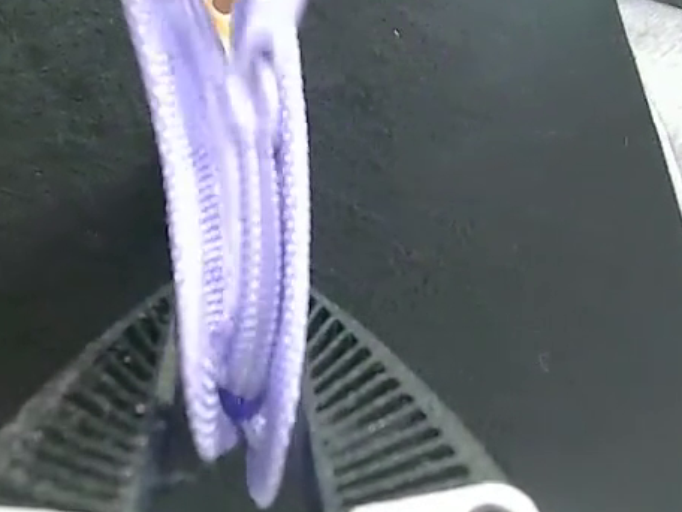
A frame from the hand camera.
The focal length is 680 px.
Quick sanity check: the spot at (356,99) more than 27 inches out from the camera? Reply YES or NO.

NO

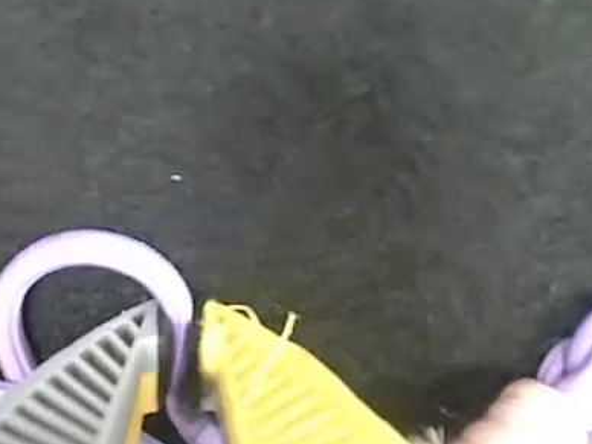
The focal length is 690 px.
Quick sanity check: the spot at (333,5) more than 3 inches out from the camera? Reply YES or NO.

YES

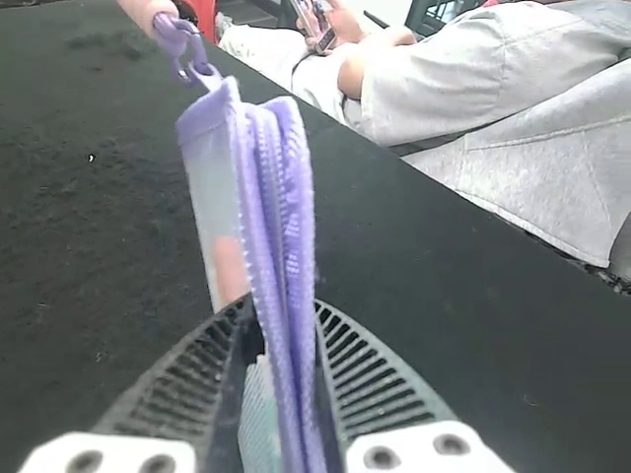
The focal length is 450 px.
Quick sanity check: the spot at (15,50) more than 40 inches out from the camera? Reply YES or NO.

NO

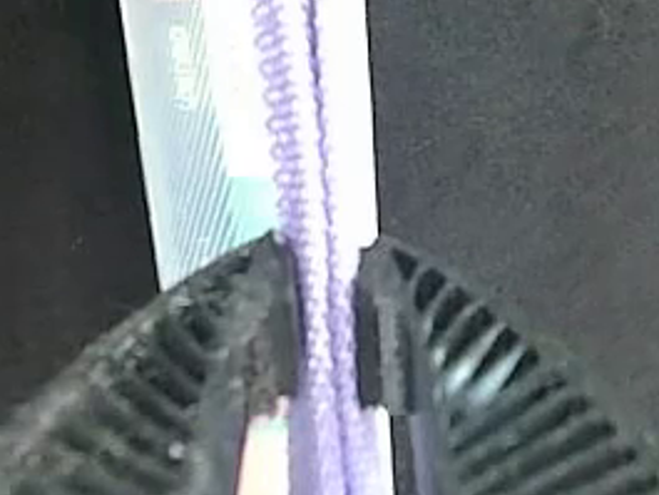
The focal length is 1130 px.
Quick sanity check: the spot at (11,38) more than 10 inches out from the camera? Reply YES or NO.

NO

